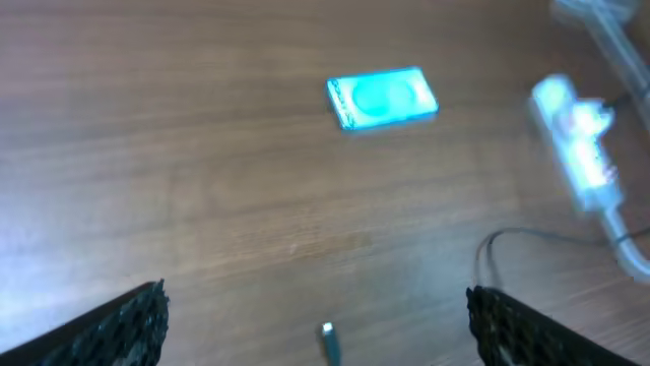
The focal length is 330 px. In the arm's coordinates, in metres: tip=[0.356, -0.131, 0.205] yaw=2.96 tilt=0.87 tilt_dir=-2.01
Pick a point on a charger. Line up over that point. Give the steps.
Charger: pixel (328, 332)
Where the gripper would land: (253, 309)
Error right in the image ≈ 0.069 m
Error up in the image ≈ -0.019 m
Image right, in the arm's axes = (cos(yaw), sin(yaw)) = (cos(2.96), sin(2.96)) = (-0.984, 0.181)
Image up, in the arm's axes = (-sin(yaw), cos(yaw)) = (-0.181, -0.984)
Move = error right · image right + error up · image up = 0.069 · (-0.984, 0.181) + (-0.019) · (-0.181, -0.984) = (-0.064, 0.031) m
Goal = tip + move = (0.356, -0.131) + (-0.064, 0.031) = (0.292, -0.100) m
Length of the move = √((-0.064)² + 0.031²) = 0.071 m
Lined up already (within 0.02 m)? 0.071 ≥ 0.02, so no
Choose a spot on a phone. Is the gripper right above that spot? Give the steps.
Phone: pixel (383, 99)
Where the gripper would land: (253, 309)
Error right in the image ≈ 0.135 m
Error up in the image ≈ 0.243 m
Image right, in the arm's axes = (cos(yaw), sin(yaw)) = (cos(2.96), sin(2.96)) = (-0.984, 0.181)
Image up, in the arm's axes = (-sin(yaw), cos(yaw)) = (-0.181, -0.984)
Move = error right · image right + error up · image up = 0.135 · (-0.984, 0.181) + 0.243 · (-0.181, -0.984) = (-0.177, -0.215) m
Goal = tip + move = (0.356, -0.131) + (-0.177, -0.215) = (0.179, -0.346) m
Length of the move = √((-0.177)² + (-0.215)²) = 0.278 m
Lined up (within 0.02 m)? 0.278 ≥ 0.02, so no
